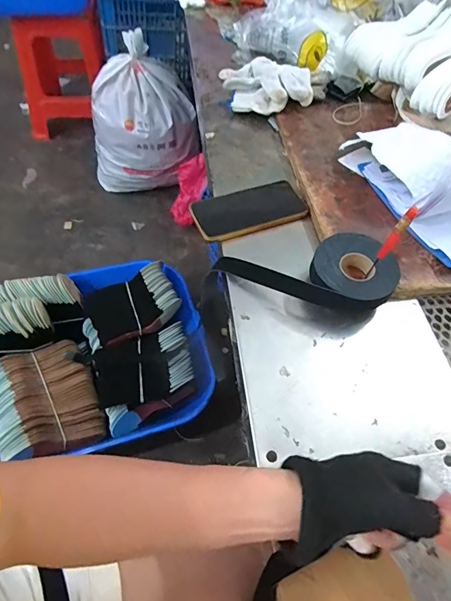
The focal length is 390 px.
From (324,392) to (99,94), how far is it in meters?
1.321

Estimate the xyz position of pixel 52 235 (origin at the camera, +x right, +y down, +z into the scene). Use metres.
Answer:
(-0.644, -0.240, 1.448)

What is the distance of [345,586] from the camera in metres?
0.313

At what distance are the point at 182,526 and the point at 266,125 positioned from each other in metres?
0.646

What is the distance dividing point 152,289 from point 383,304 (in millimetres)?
683

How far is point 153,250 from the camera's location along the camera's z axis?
4.965ft

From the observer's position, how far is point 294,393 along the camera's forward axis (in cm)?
40.9

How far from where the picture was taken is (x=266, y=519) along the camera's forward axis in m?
0.270

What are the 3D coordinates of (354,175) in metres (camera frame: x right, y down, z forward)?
(0.200, -0.194, 0.602)

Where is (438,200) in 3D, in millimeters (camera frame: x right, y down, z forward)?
(260, -122, 475)

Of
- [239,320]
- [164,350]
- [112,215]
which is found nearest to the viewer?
[239,320]

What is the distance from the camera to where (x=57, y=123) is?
176.3cm

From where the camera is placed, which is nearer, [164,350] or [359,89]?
[359,89]

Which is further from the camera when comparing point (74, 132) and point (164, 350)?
point (74, 132)

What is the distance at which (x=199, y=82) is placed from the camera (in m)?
0.767

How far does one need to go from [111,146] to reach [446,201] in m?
1.278

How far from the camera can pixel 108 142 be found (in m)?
1.436

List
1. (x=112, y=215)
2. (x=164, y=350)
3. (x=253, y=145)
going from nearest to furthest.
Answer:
1. (x=253, y=145)
2. (x=164, y=350)
3. (x=112, y=215)

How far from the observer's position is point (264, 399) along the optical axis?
0.409 m

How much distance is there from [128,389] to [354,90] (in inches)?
31.49

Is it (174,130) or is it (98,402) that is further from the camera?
(174,130)

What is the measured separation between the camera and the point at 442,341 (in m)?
0.482

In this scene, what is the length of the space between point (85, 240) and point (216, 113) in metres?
0.887
